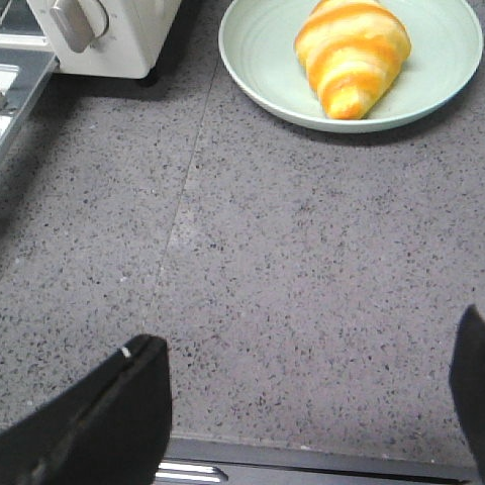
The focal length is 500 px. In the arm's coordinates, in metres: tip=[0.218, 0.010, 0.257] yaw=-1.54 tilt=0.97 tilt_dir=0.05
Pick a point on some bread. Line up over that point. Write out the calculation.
Bread: pixel (352, 44)
Going straight down, the gripper lands at: (323, 477)
Gap right in the picture ≈ 0.031 m
Gap up in the picture ≈ 0.258 m
Picture right, in the arm's axes = (cos(yaw), sin(yaw)) = (cos(-1.54), sin(-1.54)) = (0.031, -1.000)
Picture up, in the arm's axes = (-sin(yaw), cos(yaw)) = (1.000, 0.031)
Move = gap right × picture right + gap up × picture up = 0.031 × (0.031, -1.000) + 0.258 × (1.000, 0.031) = (0.259, -0.023) m
Goal = tip + move = (0.218, 0.010) + (0.259, -0.023) = (0.477, -0.013) m
Length of the move = √(0.259² + (-0.023)²) = 0.260 m
Lined up before the move (within 0.02 m)? 0.260 ≥ 0.02, so no
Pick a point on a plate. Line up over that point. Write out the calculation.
Plate: pixel (259, 29)
Going straight down, the gripper lands at: (323, 477)
Gap right in the picture ≈ -0.039 m
Gap up in the picture ≈ 0.327 m
Picture right, in the arm's axes = (cos(yaw), sin(yaw)) = (cos(-1.54), sin(-1.54)) = (0.031, -1.000)
Picture up, in the arm's axes = (-sin(yaw), cos(yaw)) = (1.000, 0.031)
Move = gap right × picture right + gap up × picture up = -0.039 × (0.031, -1.000) + 0.327 × (1.000, 0.031) = (0.326, 0.049) m
Goal = tip + move = (0.218, 0.010) + (0.326, 0.049) = (0.544, 0.059) m
Length of the move = √(0.326² + 0.049²) = 0.330 m
Lined up before the move (within 0.02 m)? 0.330 ≥ 0.02, so no
